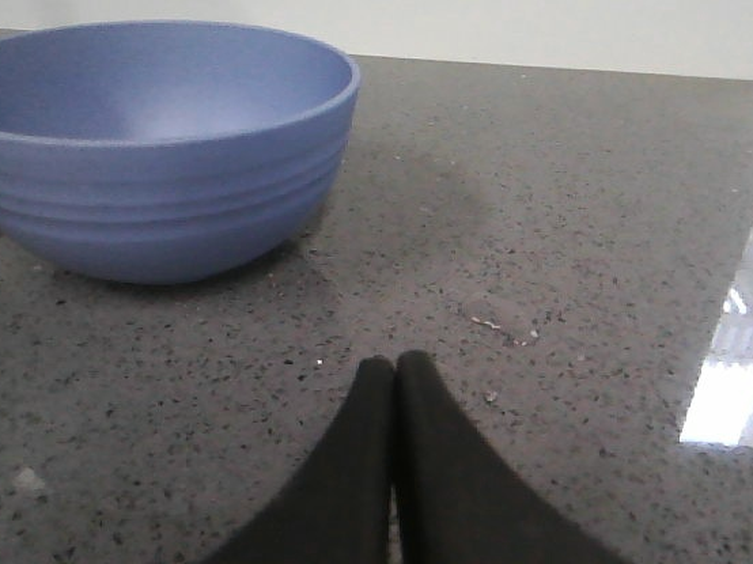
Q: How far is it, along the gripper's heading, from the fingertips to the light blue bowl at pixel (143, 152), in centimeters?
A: Estimated 8.0 centimeters.
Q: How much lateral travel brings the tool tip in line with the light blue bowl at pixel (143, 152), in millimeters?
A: 69 millimeters left, roughly.
